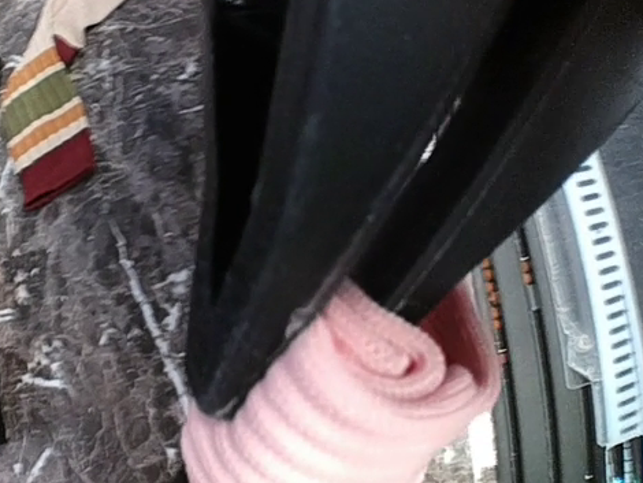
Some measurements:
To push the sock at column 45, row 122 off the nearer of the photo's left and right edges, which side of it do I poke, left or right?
right
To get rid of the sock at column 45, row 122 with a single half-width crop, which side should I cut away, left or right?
left
